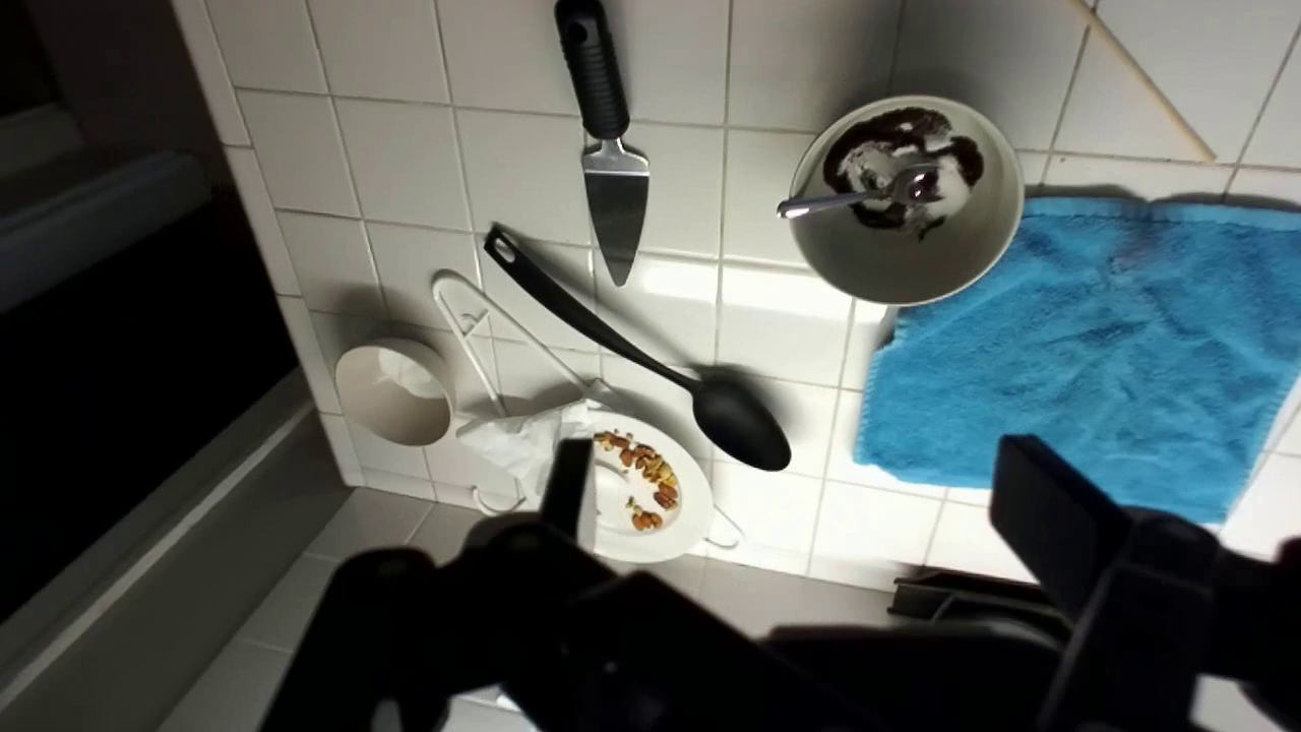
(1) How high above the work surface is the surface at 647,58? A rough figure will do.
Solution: 0 millimeters
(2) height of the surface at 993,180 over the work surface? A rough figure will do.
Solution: 33 millimeters
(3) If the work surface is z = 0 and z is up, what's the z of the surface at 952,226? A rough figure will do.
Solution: 19 millimeters
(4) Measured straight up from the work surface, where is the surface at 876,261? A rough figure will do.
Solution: 33 millimeters
